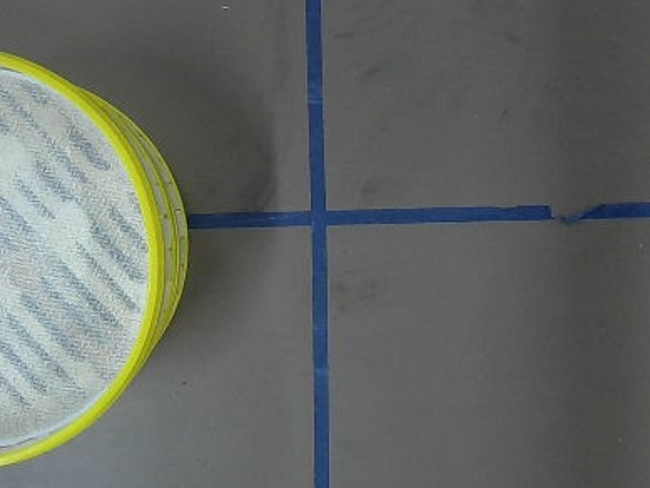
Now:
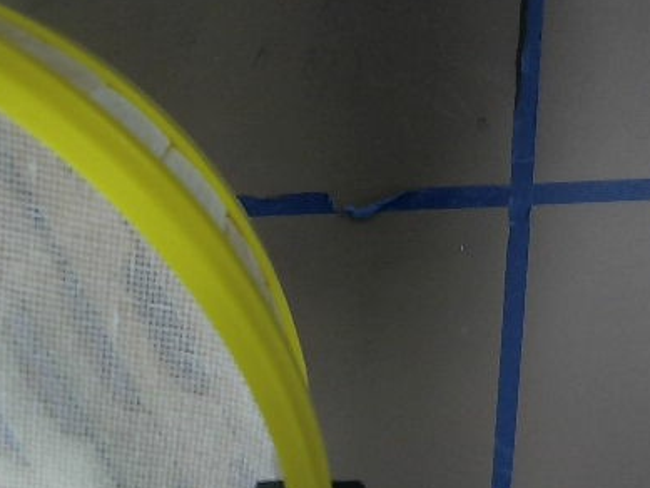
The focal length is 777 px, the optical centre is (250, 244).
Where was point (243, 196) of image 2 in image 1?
[492, 206]
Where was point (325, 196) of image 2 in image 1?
[546, 207]
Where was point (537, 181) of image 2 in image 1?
out of view
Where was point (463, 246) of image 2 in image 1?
[641, 245]
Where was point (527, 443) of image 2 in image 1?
out of view
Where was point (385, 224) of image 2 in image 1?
[587, 228]
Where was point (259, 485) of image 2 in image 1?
moved
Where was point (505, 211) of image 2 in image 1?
out of view
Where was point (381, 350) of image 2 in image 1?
[586, 320]
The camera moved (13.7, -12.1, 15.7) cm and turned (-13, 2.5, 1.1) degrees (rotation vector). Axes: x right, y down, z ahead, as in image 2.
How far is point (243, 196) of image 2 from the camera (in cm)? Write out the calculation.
Match in image 1: (492, 206)
Lens distortion: small
Corrected for the turn = (492, 206) rotated by (13, -2.5, -1.1) degrees = (461, 21)
Shift in x = 461 - 243 = 218 px
Pixels from centre = 461 - 250 = 211 px
Depth = (focal length * move right - pixels from centre * move ahead) / shift = (777 * 13.7 - 211 * 15.7) / 218 = (10644.9 - 3312.7) / 218 = 7332.2 / 218 = 33.6 cm
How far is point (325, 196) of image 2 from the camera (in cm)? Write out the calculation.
Match in image 1: (546, 207)
Lens distortion: small
Corrected for the turn = (546, 207) rotated by (13, -2.5, -1.1) degrees = (516, 22)
Shift in x = 516 - 325 = 191 px
Pixels from centre = 516 - 250 = 266 px
Depth = (focal length * move right - pixels from centre * move ahead) / shift = (777 * 13.7 - 266 * 15.7) / 191 = (10644.9 - 4176.2) / 191 = 6468.7 / 191 = 33.9 cm
